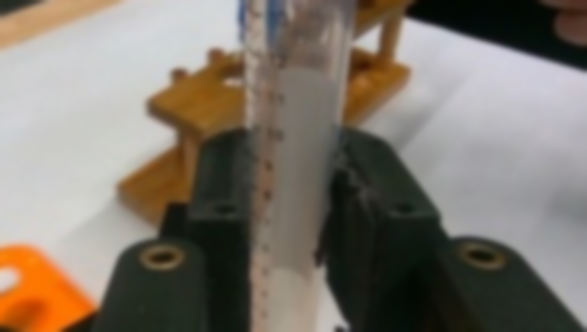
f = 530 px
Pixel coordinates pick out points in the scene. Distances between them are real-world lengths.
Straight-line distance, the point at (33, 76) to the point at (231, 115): 0.241 m.
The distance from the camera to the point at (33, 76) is 0.395 m.
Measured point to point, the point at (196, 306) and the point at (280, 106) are 0.030 m apart.
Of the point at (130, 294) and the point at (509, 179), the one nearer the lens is the point at (130, 294).
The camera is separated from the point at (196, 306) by 0.061 m.
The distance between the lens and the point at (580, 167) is 0.372 m.
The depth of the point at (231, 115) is 0.237 m.
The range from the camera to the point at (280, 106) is 0.076 m.
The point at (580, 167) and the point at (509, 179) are 0.055 m apart.
